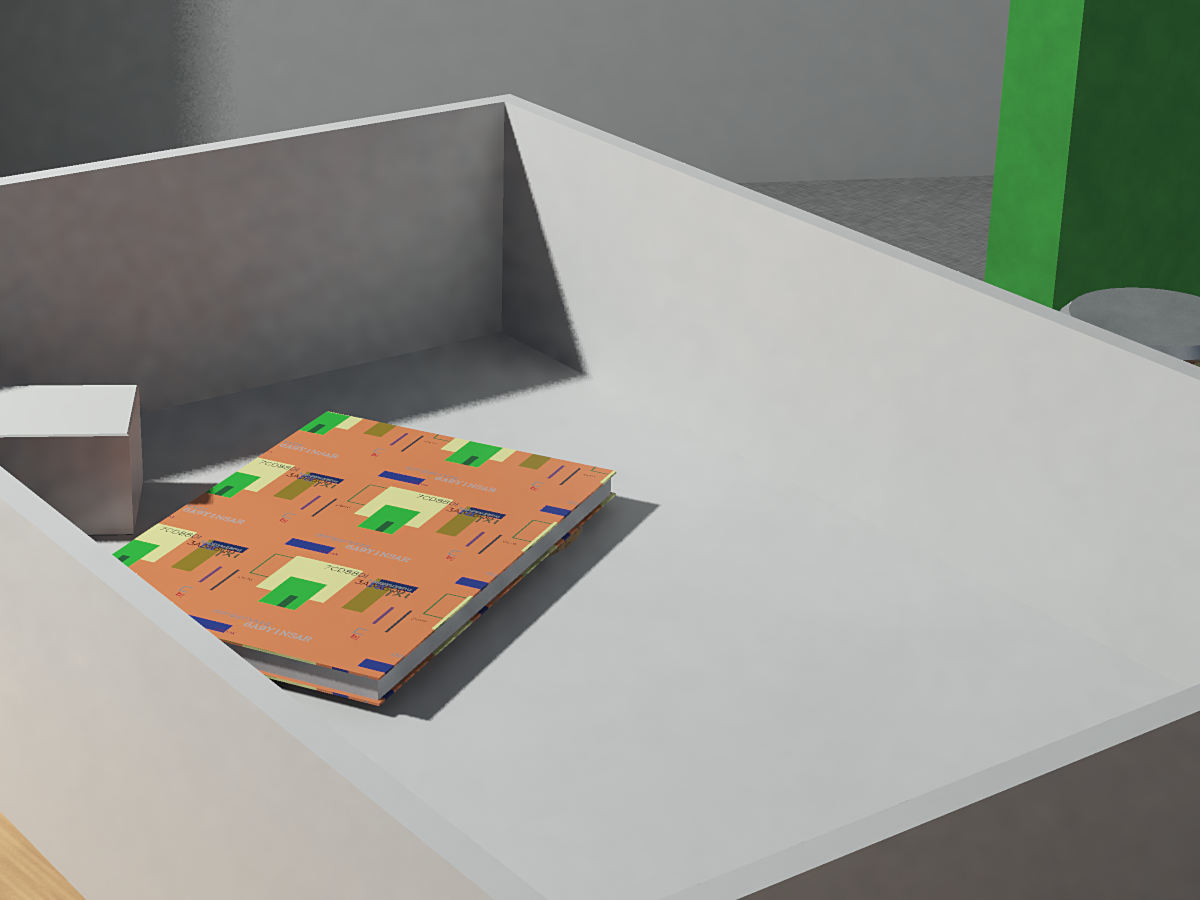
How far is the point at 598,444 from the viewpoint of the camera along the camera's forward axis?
1113mm

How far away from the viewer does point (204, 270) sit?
1.125m

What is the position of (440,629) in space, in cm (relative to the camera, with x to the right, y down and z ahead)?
(-5.9, 6.6, 92.0)

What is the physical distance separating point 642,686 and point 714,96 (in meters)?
3.533

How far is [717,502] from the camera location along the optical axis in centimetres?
105.9

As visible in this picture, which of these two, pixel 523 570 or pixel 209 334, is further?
pixel 209 334

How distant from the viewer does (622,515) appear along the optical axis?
104.4 centimetres

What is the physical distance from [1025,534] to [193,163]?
1.317 ft

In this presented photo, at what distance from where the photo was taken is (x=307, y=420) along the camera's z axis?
44.45 inches

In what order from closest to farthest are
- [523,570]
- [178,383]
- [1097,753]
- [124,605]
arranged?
[1097,753]
[124,605]
[523,570]
[178,383]

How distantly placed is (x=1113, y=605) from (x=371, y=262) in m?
0.411

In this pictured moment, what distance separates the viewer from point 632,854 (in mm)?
804

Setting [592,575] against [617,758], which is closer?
[617,758]

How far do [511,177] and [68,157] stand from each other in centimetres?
312.9

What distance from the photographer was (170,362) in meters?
1.131

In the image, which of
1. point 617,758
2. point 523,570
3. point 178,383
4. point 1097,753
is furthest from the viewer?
point 178,383

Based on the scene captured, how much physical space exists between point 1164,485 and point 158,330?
460 mm

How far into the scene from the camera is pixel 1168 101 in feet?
8.734

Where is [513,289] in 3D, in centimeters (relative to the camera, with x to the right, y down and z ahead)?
(-4.2, -7.8, 122.4)

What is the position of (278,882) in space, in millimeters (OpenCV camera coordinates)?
(-85, 114, 660)

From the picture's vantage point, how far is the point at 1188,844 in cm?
67.8

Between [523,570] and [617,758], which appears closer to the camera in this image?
[617,758]

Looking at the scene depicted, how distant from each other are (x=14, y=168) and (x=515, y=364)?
315.8 centimetres
